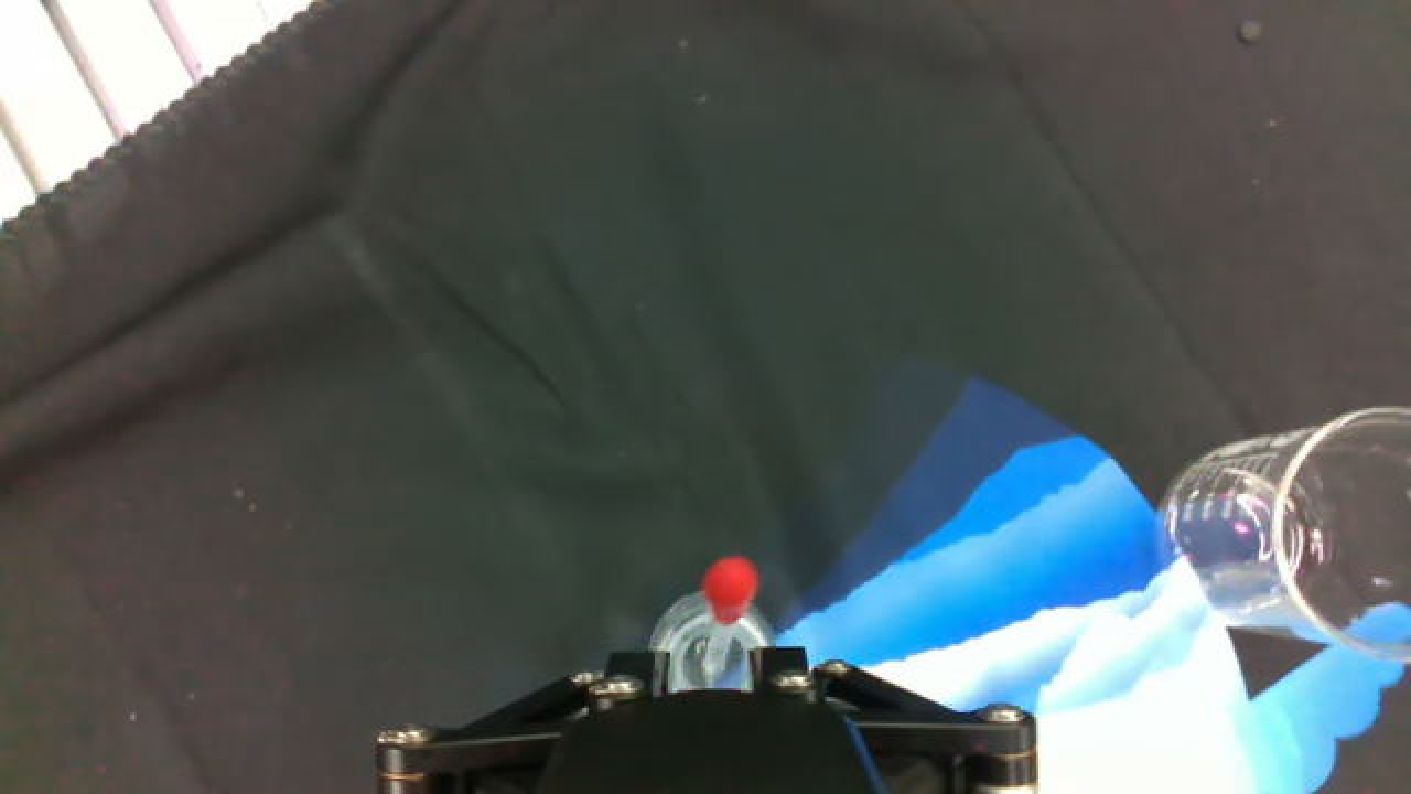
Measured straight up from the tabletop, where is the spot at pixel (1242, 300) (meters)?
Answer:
It's 0.00 m up.
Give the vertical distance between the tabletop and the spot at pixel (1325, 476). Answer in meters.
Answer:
It's 0.04 m up.
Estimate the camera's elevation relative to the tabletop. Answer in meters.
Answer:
The camera is at 0.41 m.
